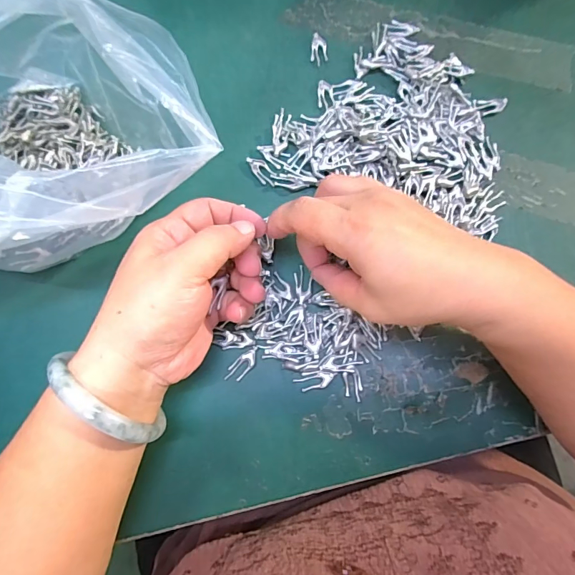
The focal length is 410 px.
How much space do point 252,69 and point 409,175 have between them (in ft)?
0.492

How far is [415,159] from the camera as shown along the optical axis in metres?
0.301

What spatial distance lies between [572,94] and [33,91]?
1.344ft

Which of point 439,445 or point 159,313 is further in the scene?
point 439,445

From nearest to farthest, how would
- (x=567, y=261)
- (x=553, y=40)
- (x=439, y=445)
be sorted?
(x=439, y=445)
(x=567, y=261)
(x=553, y=40)

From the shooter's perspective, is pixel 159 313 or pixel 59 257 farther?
pixel 59 257

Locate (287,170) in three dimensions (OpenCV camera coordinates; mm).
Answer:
(0, -86, 302)

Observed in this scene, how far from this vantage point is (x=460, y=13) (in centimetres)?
33.6

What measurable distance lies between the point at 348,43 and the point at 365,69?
2.9cm

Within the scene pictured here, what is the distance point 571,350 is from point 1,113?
394mm

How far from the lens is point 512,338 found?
0.213 m

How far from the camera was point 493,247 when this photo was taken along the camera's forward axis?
0.219 metres

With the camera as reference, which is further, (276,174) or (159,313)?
(276,174)

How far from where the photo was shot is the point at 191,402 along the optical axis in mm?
267

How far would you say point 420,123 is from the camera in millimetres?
299

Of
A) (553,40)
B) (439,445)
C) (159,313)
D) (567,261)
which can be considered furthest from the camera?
(553,40)

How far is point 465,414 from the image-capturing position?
0.269 m

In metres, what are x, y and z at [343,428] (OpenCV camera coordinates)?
(0.036, 0.092, 0.266)

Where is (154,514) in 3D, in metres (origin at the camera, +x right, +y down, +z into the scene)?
(-0.080, 0.138, 0.249)

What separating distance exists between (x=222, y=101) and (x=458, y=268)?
21.9 centimetres

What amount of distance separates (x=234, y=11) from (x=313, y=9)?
2.52 inches

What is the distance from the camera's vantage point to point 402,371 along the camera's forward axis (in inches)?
10.78

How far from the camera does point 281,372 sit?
0.272 meters
